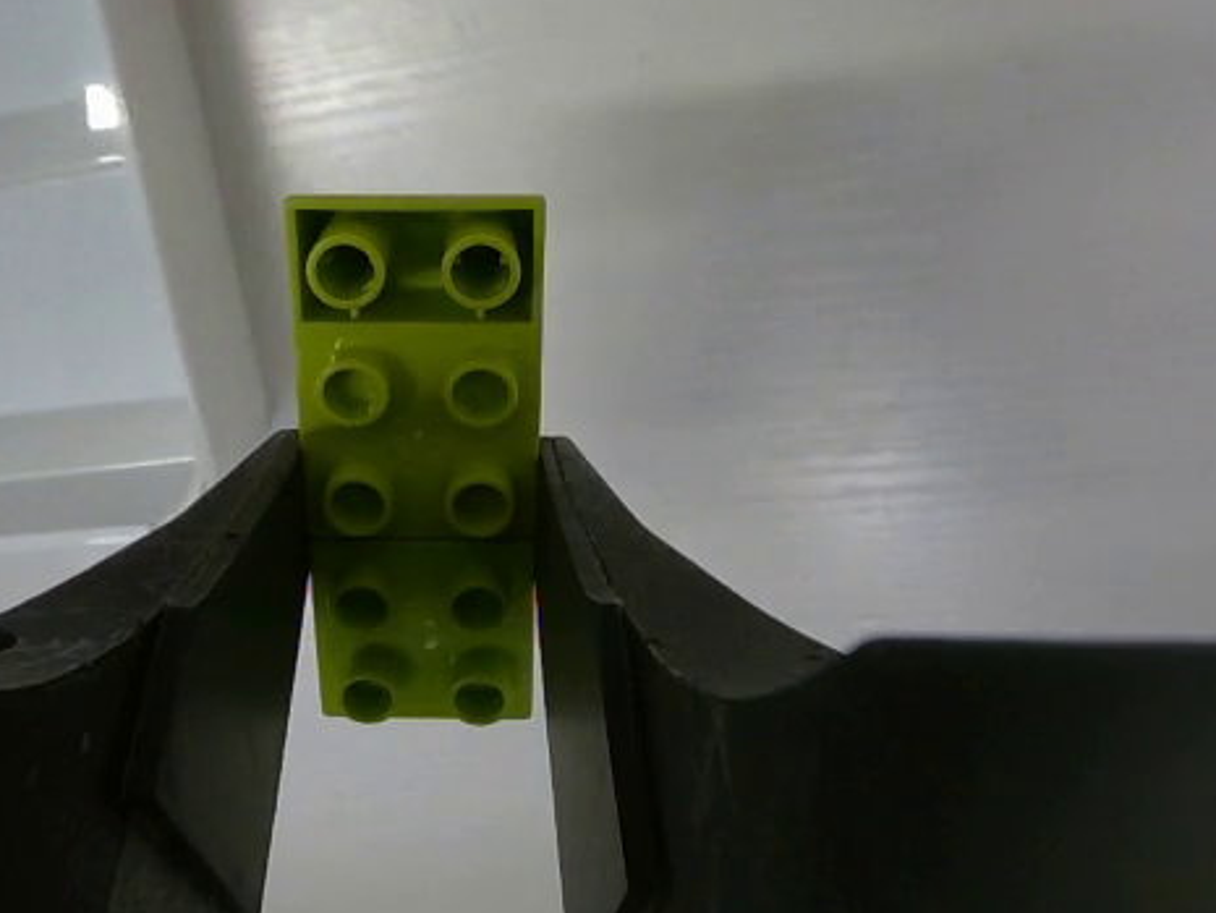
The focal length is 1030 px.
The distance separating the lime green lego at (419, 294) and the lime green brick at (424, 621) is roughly 4.6 cm.
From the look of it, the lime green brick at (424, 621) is 14.2 cm from the camera.
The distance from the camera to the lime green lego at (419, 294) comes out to 13.0 cm.
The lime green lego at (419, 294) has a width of 3.0 cm.
